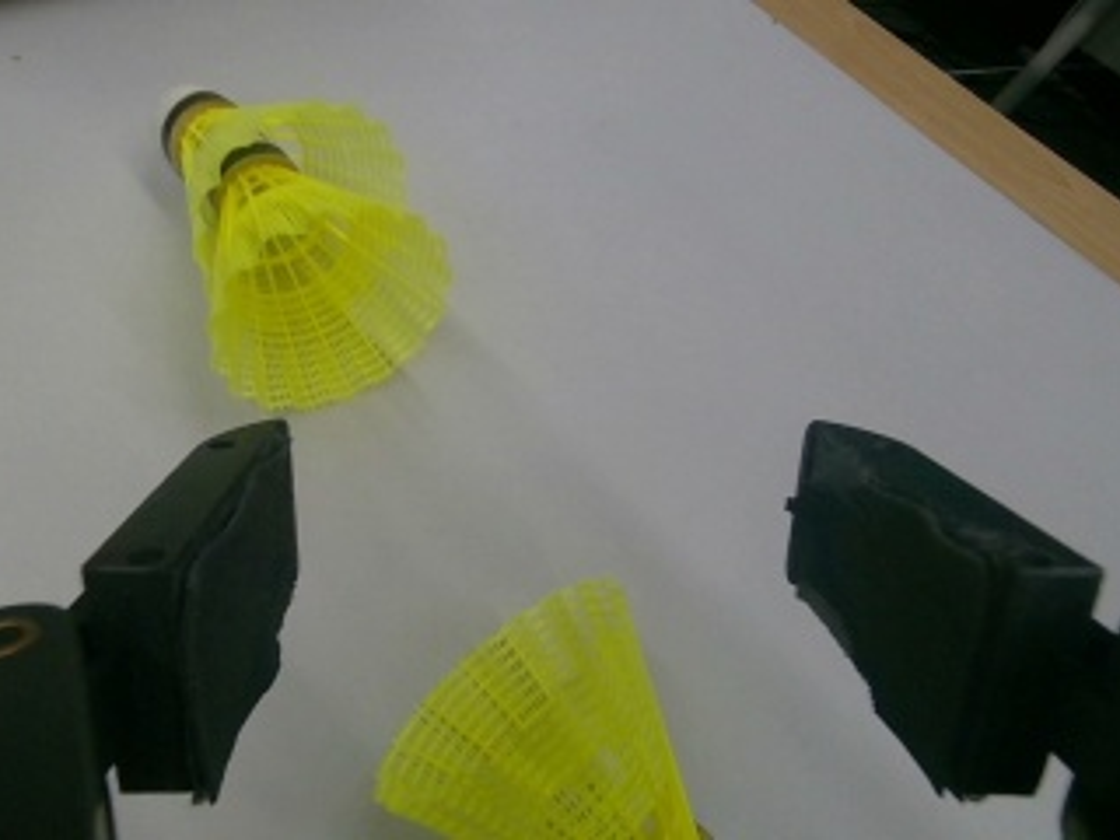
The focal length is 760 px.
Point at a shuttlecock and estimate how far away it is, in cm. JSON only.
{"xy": [323, 260], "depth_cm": 22.1}
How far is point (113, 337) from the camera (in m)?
0.210
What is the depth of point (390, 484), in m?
0.206
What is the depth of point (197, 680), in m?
0.069
